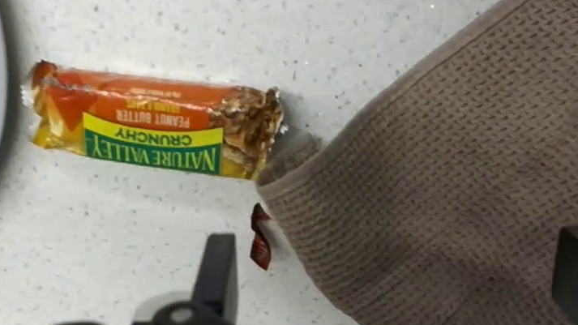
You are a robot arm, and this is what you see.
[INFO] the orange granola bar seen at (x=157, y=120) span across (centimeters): 4
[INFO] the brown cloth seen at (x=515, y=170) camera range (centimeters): 26
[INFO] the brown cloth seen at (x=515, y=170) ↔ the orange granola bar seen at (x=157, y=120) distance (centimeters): 16
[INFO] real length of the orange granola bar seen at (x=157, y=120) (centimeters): 12
